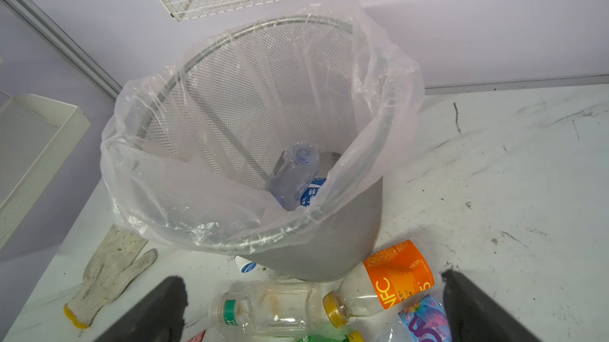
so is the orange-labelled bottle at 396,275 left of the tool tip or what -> no
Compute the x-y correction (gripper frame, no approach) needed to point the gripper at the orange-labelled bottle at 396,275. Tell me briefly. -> Move 11.3 cm to the right and 22.1 cm down.
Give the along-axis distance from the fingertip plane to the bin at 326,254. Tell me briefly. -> Approx. 14.8 cm.
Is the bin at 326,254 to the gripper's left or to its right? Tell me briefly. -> Hmm, right.
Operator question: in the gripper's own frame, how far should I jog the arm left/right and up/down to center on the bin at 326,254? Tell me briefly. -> It's 2.0 cm to the right and 15.8 cm down.
